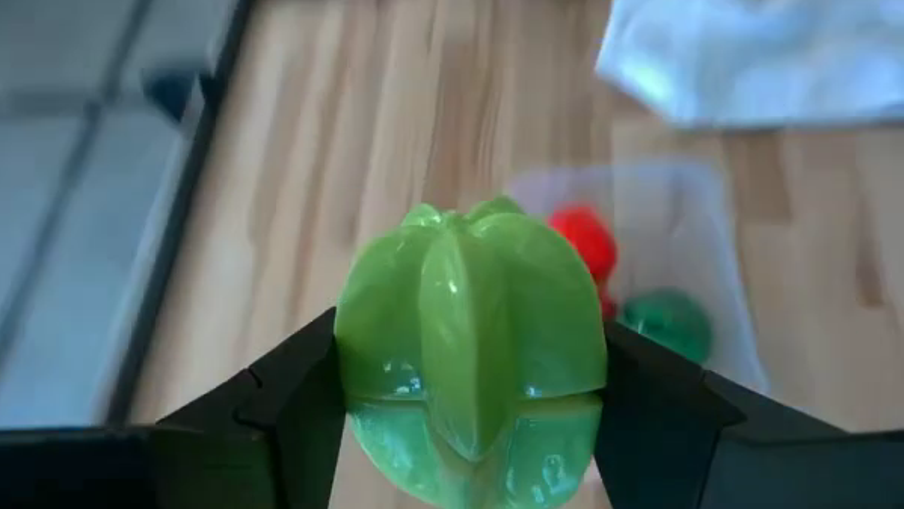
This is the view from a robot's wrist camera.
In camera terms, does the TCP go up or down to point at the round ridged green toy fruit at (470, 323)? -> up
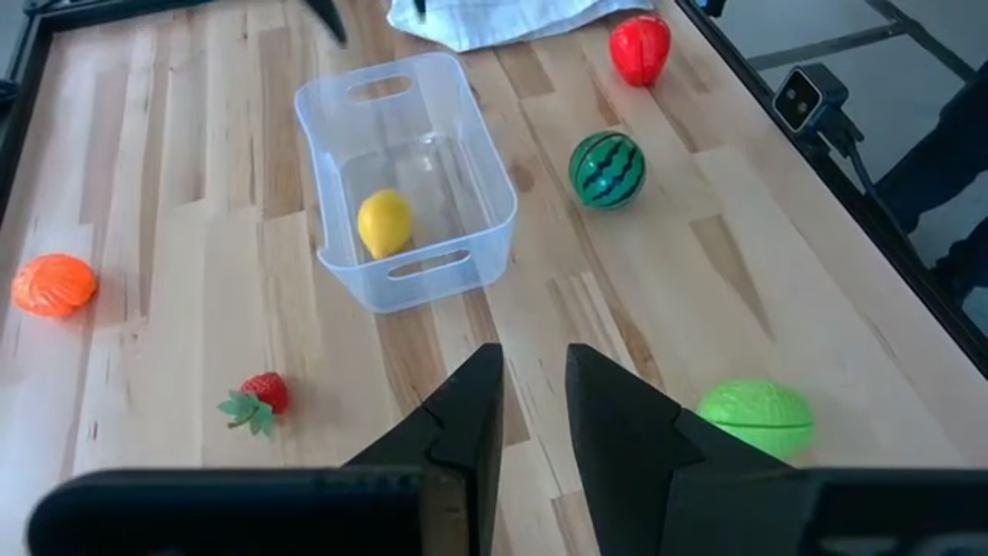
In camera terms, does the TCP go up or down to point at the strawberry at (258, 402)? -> down
